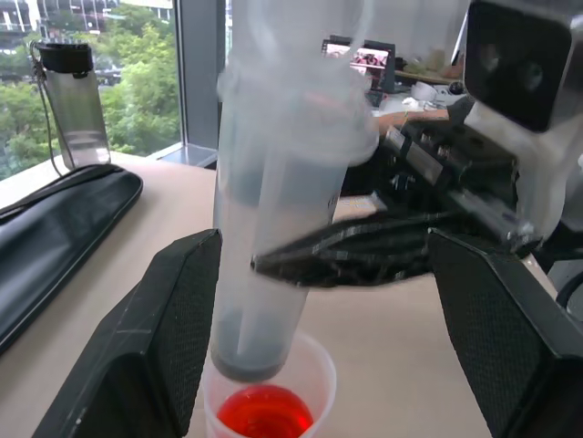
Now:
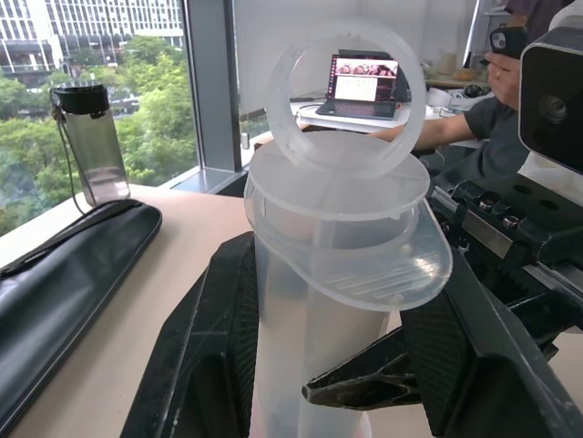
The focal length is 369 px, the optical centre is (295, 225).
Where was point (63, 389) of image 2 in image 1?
[36, 340]
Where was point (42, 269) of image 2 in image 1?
[17, 225]
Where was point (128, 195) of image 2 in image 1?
[109, 161]
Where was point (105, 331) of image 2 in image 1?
[81, 289]
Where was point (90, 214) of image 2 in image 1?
[69, 176]
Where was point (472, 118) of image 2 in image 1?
[453, 112]
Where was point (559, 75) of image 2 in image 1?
moved
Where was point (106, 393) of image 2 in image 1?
[80, 346]
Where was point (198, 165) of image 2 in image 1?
[180, 141]
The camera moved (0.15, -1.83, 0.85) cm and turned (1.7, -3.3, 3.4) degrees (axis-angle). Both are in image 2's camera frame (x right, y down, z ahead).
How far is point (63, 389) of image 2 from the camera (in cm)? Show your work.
Same point in image 1: (36, 340)
Lens distortion: small
With the camera's turn undone = (36, 340) rotated by (-1.7, 3.3, -3.4) degrees = (71, 362)
Disparity in y = 362 - 389 = -27 px
Pixels from centre = 362 - 225 = 137 px
Depth = (focal length · move down - pixels from centre · move ahead) / disparity = (369 · (-1.83) - 137 · 0.85) / (-27) = (-675.27 - 116.45) / (-27) = -791.72 / (-27) = 29.3 cm
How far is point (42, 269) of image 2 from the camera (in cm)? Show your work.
Same point in image 1: (17, 225)
Lens distortion: small
With the camera's turn undone = (17, 225) rotated by (-1.7, 3.3, -3.4) degrees = (49, 251)
Disparity in y = 251 - 269 = -18 px
Pixels from centre = 251 - 225 = 26 px
Depth = (focal length · move down - pixels from centre · move ahead) / disparity = (369 · (-1.83) - 26 · 0.85) / (-18) = (-675.27 - 22.1) / (-18) = -697.37 / (-18) = 38.7 cm
